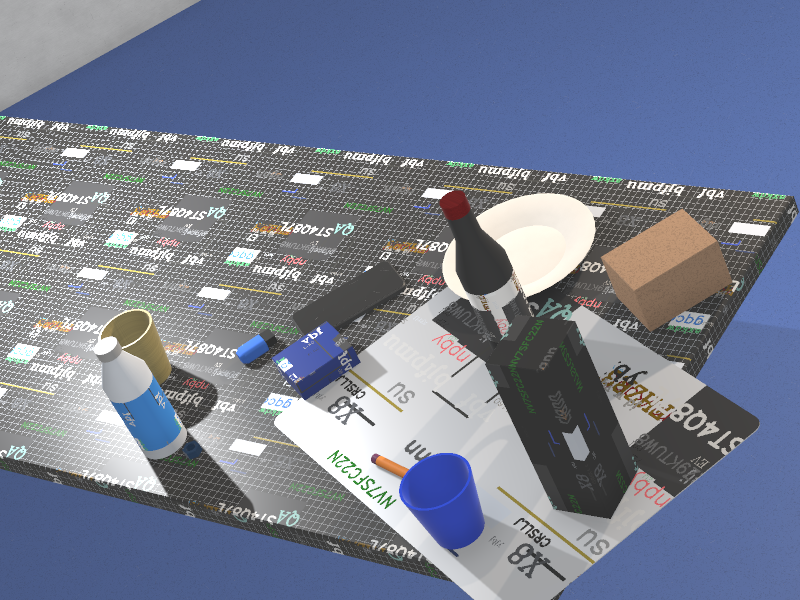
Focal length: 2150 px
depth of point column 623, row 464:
224 cm
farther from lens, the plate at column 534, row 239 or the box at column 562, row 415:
the plate
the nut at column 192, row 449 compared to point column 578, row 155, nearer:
the nut at column 192, row 449
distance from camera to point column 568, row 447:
217 cm
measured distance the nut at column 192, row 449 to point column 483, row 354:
37 cm
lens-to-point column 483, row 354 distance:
250 cm
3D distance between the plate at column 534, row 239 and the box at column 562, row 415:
52 cm
